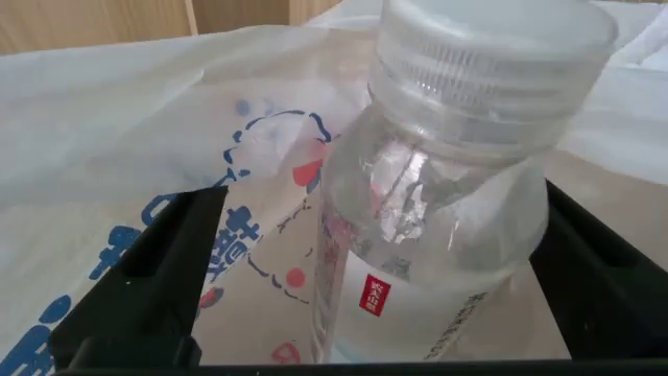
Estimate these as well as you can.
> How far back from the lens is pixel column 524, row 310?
0.185 m
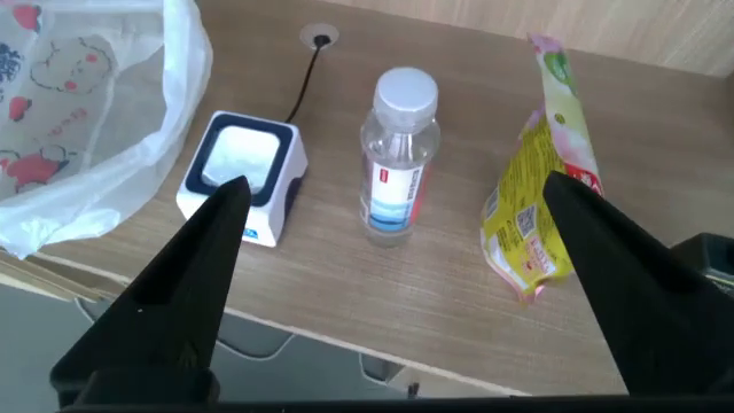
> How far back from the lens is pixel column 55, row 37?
0.430 m
